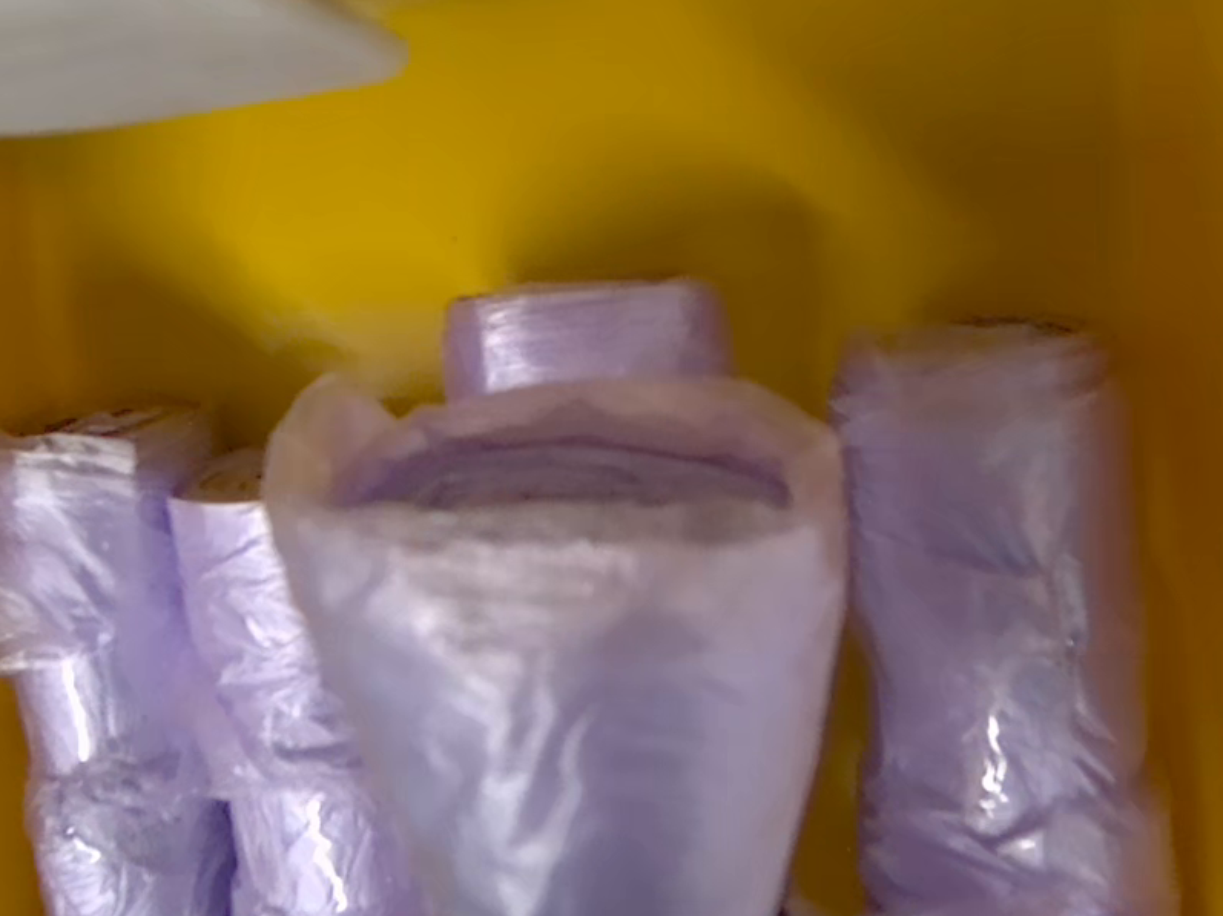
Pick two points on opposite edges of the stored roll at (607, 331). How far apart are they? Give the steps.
Real size ≈ 3.9 cm
Edges: (443, 346), (725, 321)
Size in pixels = √((725 - 443)² + (346 - 321)²) = 283 px
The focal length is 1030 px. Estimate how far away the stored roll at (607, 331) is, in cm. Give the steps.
Depth = focal length · real size / size in pixels = 1030 · 3.9 / 283 = 14.2 cm
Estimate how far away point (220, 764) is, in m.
0.147
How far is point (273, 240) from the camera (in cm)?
17.4
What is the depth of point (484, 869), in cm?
6.2
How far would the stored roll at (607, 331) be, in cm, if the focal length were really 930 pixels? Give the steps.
Depth = focal length · real size / size in pixels = 930 · 3.9 / 283 = 12.8 cm
